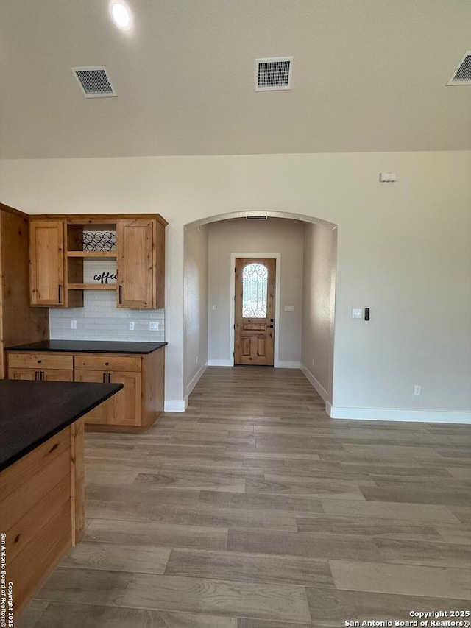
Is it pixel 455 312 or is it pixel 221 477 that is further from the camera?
pixel 455 312

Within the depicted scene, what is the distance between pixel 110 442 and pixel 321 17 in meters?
4.14

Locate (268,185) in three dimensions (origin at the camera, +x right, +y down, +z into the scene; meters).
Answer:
(0.41, -1.57, 3.47)

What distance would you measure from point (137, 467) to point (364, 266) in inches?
128

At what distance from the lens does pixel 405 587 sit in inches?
56.7

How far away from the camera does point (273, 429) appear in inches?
126

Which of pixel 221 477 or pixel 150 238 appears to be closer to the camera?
pixel 221 477

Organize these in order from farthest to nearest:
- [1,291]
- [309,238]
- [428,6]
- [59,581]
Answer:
[309,238]
[1,291]
[428,6]
[59,581]

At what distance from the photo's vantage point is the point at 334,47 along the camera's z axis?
239 centimetres

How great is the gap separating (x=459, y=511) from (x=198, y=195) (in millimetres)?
3824

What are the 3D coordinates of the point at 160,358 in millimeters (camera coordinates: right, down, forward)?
(-921, 548, 3469)

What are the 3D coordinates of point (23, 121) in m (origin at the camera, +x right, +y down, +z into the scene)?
(-2.33, -2.11, 3.12)

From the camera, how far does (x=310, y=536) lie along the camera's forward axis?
1750 millimetres

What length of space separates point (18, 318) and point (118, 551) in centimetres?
270

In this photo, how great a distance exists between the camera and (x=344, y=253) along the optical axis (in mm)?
3488

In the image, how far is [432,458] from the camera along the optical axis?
105 inches

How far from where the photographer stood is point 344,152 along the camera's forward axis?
3.39m

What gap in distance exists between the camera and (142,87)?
274cm

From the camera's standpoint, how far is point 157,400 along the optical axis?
11.2ft

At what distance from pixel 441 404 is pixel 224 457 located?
277 cm

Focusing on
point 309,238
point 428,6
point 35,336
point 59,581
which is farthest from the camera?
point 309,238

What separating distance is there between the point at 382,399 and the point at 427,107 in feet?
10.5

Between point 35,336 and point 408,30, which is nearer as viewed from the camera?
point 408,30
